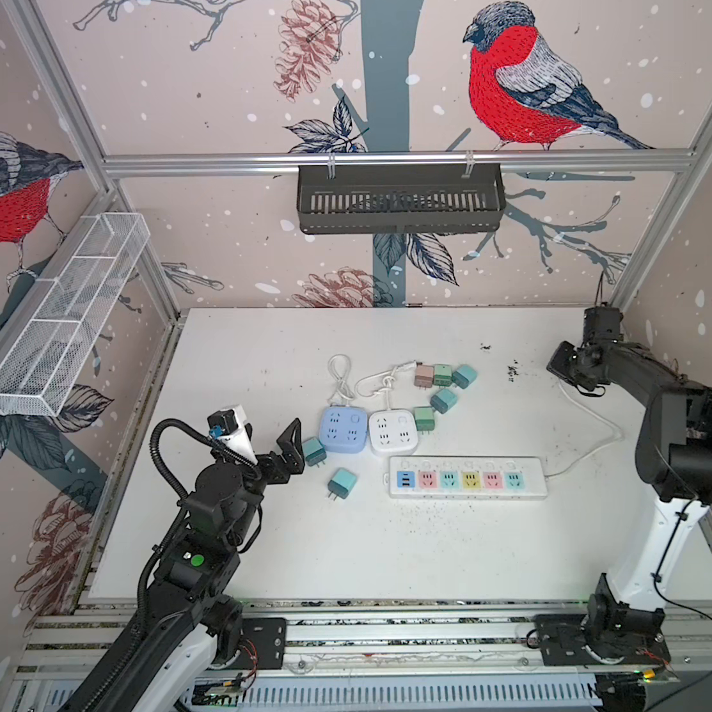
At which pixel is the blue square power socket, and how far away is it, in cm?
(343, 429), 97.0 cm
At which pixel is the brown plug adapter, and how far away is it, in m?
(424, 374), 1.073 m
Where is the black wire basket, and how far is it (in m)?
(330, 199), 0.954 m
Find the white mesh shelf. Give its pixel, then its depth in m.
(68, 313), 0.804 m
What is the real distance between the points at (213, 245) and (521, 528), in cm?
92.0
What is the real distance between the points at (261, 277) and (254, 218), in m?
0.175
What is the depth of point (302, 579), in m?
0.833
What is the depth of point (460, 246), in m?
1.144
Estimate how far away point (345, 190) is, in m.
0.962
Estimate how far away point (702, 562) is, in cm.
84.1
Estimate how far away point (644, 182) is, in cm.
99.3
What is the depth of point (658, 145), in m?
0.941
